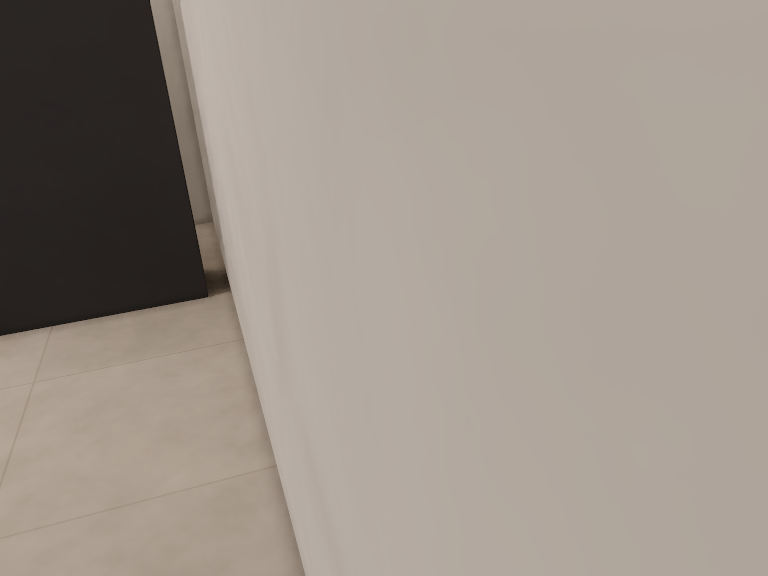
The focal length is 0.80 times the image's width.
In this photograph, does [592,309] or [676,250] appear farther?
[592,309]

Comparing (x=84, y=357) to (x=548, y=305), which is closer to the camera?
(x=548, y=305)

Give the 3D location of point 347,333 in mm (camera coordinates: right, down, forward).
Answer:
(-19, 23, 317)

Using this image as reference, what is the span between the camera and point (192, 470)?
1365 millimetres

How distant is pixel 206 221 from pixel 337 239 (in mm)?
2727

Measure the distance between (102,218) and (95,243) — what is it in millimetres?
87

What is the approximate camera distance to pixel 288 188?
41.9 centimetres

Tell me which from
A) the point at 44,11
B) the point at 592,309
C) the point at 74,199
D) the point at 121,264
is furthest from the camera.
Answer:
the point at 121,264

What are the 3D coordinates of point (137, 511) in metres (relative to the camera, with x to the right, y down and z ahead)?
(-0.501, 0.455, 1.263)

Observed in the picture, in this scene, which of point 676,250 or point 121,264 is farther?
point 121,264

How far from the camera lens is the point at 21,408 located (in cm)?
161.8

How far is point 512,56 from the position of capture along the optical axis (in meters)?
0.116

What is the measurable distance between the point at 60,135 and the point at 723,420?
6.741 feet

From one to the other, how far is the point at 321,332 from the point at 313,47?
0.609 feet

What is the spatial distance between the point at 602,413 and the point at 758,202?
0.050 meters

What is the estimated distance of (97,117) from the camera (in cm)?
183.2

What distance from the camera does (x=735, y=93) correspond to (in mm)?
71

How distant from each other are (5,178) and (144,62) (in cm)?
53.1

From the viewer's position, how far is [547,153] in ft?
0.362

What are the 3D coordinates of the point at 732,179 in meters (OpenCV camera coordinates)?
(0.041, -0.013, 0.074)

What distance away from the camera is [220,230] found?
209.4 centimetres

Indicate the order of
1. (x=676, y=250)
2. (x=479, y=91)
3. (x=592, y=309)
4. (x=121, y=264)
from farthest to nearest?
(x=121, y=264) > (x=479, y=91) > (x=592, y=309) > (x=676, y=250)

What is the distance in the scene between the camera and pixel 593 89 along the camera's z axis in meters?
0.095
